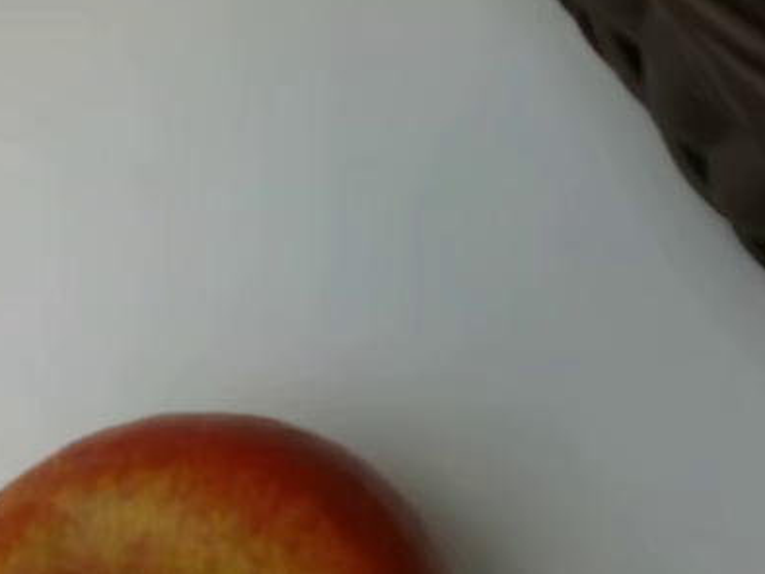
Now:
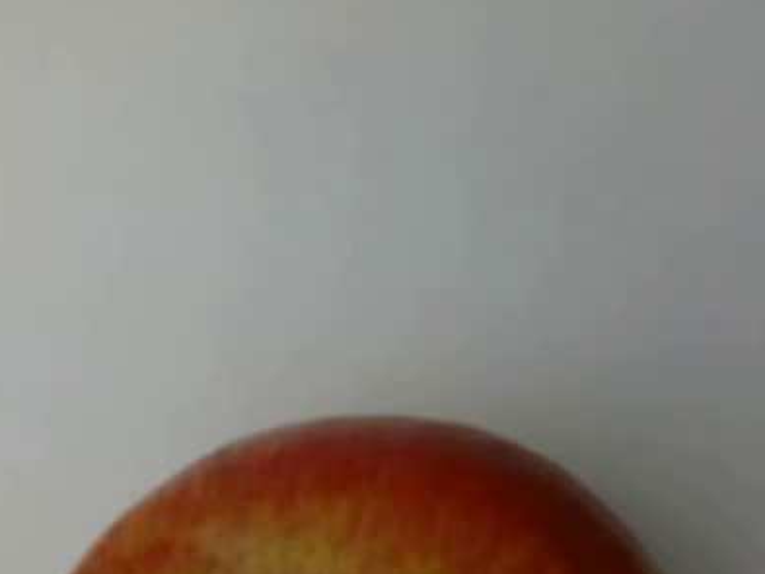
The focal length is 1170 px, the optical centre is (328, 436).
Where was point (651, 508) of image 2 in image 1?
[457, 492]
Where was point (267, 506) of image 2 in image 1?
[109, 477]
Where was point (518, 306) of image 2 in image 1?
[350, 327]
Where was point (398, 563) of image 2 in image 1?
[206, 517]
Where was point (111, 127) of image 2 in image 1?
[13, 178]
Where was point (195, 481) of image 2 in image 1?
[58, 460]
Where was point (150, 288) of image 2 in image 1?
[46, 313]
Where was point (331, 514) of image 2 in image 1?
[157, 482]
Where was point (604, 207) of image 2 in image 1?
[418, 247]
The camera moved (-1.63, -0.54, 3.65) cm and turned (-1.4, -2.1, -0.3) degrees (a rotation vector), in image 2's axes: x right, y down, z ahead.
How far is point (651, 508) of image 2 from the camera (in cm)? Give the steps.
Same point in image 1: (457, 492)
Lens distortion: small
Without the rotation = (457, 492) rotated by (1.4, 2.1, 0.3) degrees = (500, 464)
Disparity in x = 500 - 651 = -151 px
Pixels from centre = 500 - 328 = 172 px
Depth = (focal length * move right - pixels from centre * move ahead) / disparity = (1170 * (-1.63) - 172 * 3.65) / (-151) = (-1907.1 - 627.8) / (-151) = -2534.9 / (-151) = 16.8 cm
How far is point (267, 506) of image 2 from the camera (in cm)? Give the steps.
Same point in image 1: (109, 477)
Lens distortion: small
Without the rotation = (109, 477) rotated by (1.4, 2.1, 0.3) degrees = (153, 447)
Disparity in x = 153 - 267 = -114 px
Pixels from centre = 153 - 328 = -175 px
Depth = (focal length * move right - pixels from centre * move ahead) / disparity = (1170 * (-1.63) - (-175) * 3.65) / (-114) = (-1907.1 - (-638.75)) / (-114) = -1268.35 / (-114) = 11.1 cm
